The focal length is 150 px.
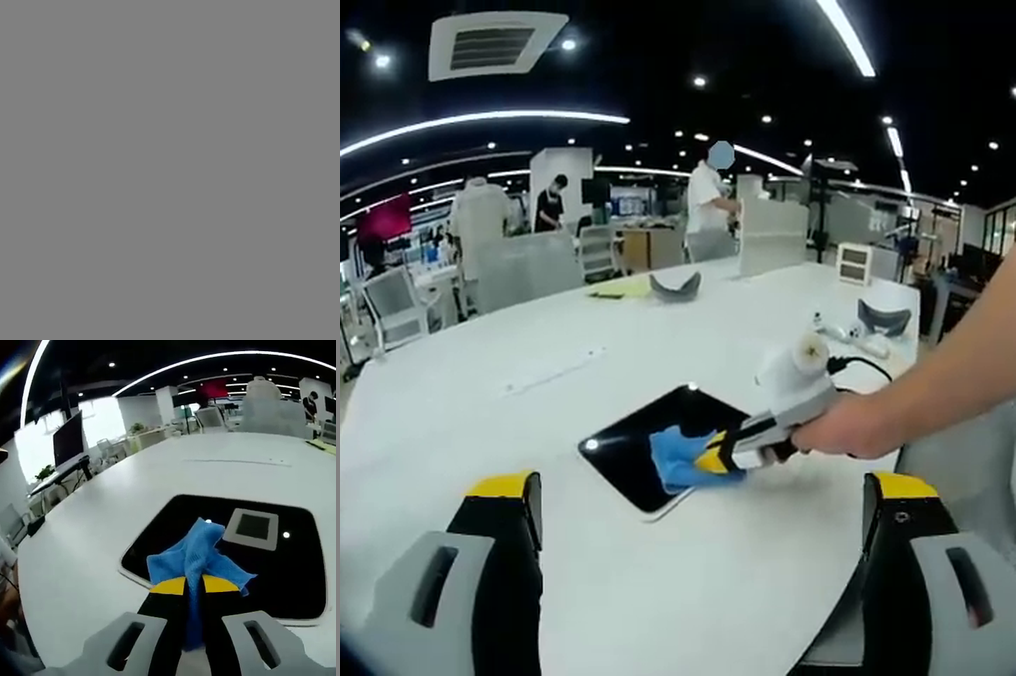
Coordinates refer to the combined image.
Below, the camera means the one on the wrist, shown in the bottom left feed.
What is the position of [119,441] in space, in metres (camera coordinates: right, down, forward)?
(-1.520, -1.986, 3.986)

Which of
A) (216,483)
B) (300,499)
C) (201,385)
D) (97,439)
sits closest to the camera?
(300,499)

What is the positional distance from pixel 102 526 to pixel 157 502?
11.3cm

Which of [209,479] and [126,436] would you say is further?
[126,436]

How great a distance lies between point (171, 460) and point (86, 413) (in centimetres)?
503.7

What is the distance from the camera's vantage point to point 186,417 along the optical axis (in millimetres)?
3231

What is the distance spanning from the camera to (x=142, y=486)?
1.171ft

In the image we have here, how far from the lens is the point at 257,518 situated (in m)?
0.164

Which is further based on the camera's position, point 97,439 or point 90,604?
point 97,439

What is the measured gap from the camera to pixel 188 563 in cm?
11.7

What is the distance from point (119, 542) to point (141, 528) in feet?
0.131

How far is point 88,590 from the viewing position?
0.146 meters

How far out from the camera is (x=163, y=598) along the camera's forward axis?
0.240ft

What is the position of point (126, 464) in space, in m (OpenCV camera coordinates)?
(-0.190, -0.192, 0.626)

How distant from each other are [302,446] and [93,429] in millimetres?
5183

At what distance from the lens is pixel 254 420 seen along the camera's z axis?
725 millimetres

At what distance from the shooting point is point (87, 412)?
139.55 inches
